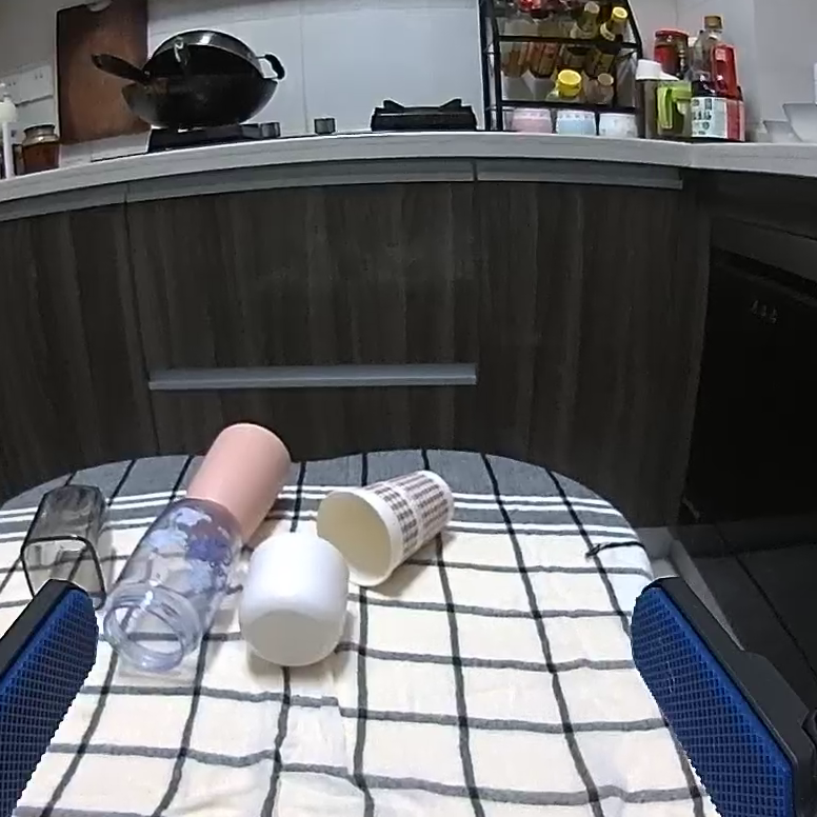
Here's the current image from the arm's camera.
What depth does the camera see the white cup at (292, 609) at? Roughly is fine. 36 cm
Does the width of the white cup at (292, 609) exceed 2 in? yes
